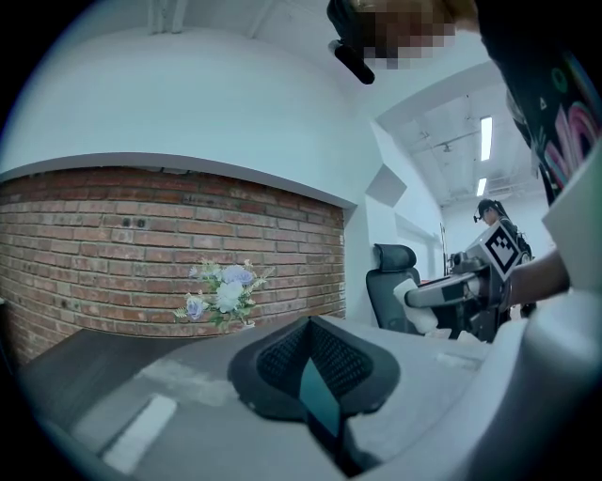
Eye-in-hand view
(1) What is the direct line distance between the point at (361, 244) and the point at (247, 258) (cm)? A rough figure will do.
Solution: The point at (247, 258) lies at a distance from the point at (361, 244) of about 64 centimeters.
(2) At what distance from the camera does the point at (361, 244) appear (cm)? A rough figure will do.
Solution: The camera sees the point at (361, 244) at a depth of 82 centimeters.
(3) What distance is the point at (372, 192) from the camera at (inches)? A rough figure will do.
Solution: The z-distance from the camera to the point at (372, 192) is 33 inches.
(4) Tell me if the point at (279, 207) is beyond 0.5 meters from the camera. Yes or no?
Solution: Yes.
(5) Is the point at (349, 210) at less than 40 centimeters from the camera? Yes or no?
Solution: No.
